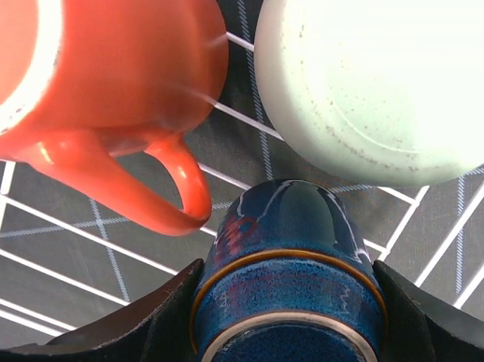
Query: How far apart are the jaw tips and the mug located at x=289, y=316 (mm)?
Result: Approx. 61 millimeters.
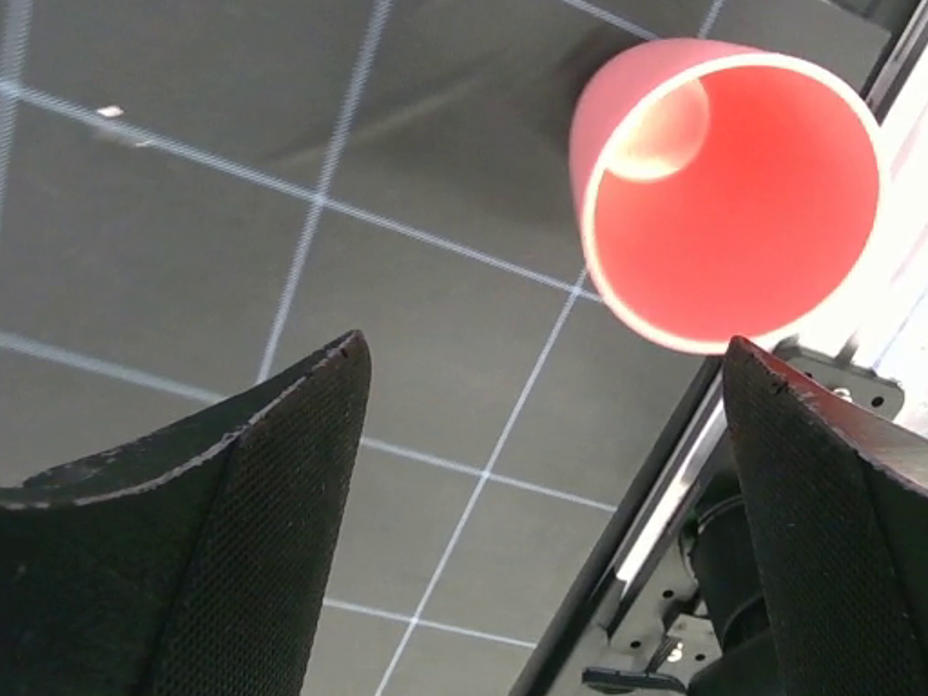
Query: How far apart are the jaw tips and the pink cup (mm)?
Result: Approx. 134 millimeters.
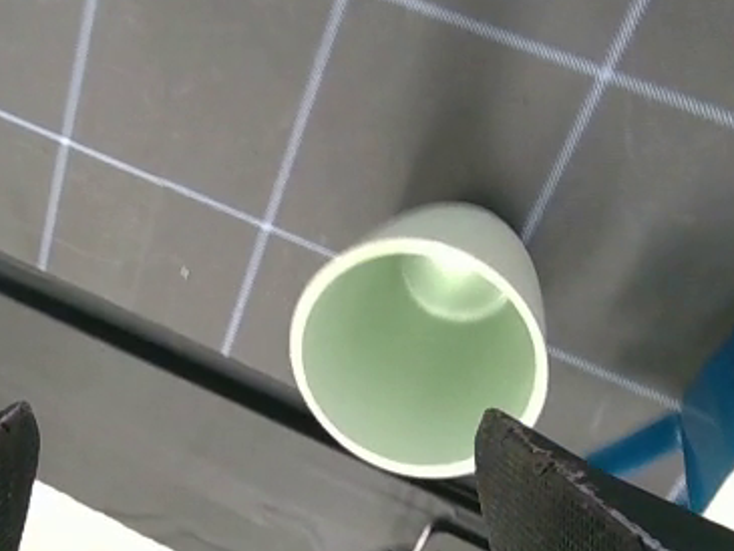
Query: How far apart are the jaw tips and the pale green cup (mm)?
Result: Approx. 184 millimeters.
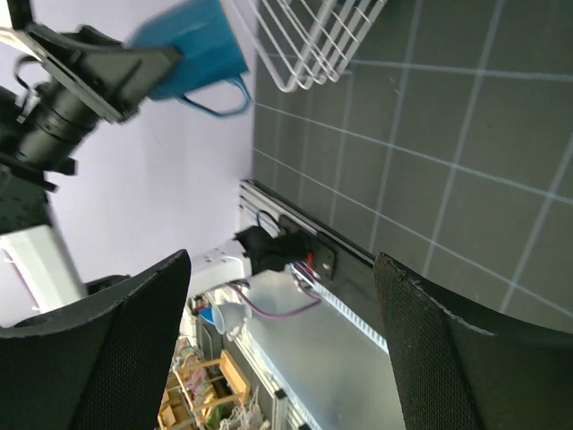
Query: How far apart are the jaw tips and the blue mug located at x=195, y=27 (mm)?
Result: Approx. 254 millimeters.
